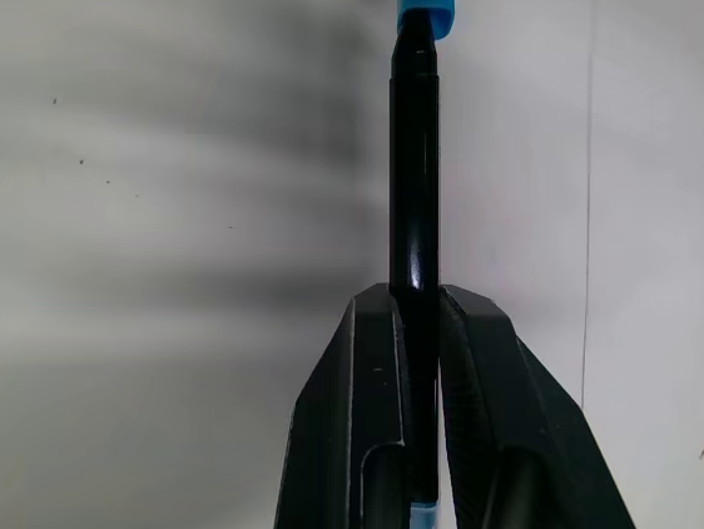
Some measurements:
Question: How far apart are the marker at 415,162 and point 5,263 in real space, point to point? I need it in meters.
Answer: 0.092 meters.

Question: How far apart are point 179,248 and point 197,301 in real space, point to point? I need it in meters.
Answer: 0.015 meters.

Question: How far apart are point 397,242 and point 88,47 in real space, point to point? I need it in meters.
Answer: 0.092 meters.

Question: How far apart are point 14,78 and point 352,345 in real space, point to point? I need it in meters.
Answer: 0.101 meters.

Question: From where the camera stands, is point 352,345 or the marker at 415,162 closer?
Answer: Point 352,345.

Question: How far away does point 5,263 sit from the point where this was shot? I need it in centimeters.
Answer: 10.8 centimeters.

